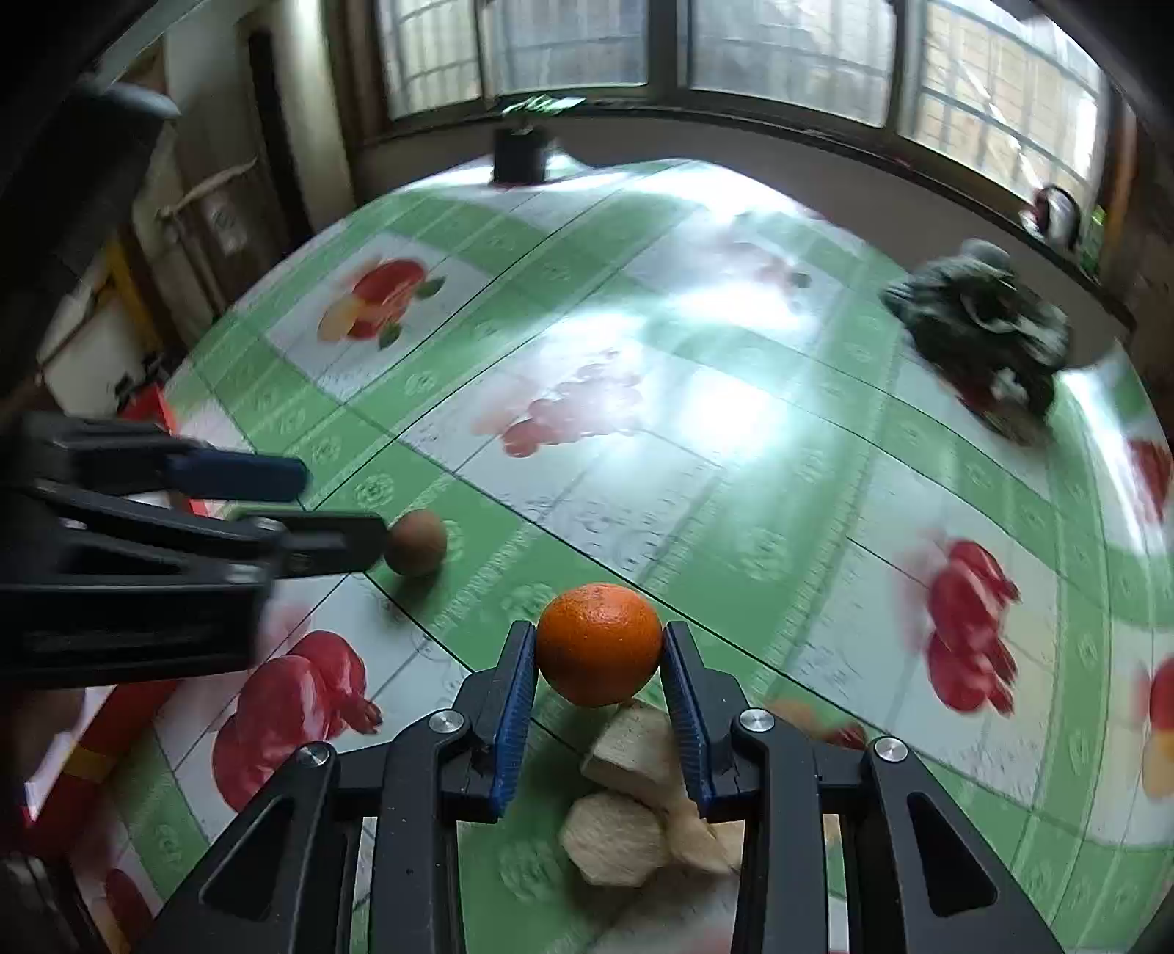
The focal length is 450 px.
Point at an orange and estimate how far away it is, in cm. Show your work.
Position in the image: (601, 630)
Edge pixels: (536, 645), (660, 645)
Span in pixels = 660 - 536 = 124 px
Actual span ≈ 3.2 cm
Depth = focal length · actual span / span in pixels = 450 · 3.2 / 124 = 11.6 cm
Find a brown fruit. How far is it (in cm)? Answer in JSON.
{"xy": [417, 538], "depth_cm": 15.4}
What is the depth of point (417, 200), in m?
0.320
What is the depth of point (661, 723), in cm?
11.4
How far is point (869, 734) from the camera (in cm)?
12.4
